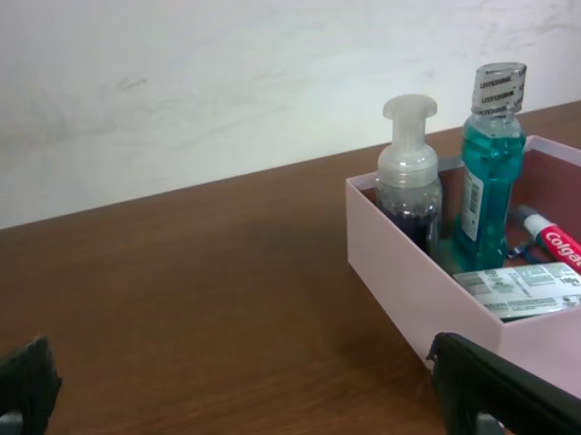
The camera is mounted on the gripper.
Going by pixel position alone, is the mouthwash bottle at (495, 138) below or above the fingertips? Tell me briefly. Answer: In the 2D image, the mouthwash bottle at (495, 138) is above the fingertips.
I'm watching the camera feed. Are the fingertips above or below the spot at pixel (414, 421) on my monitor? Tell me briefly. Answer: The fingertips appear above the spot at pixel (414, 421) in the 2D image.
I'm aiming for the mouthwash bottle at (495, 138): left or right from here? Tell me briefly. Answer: Right.
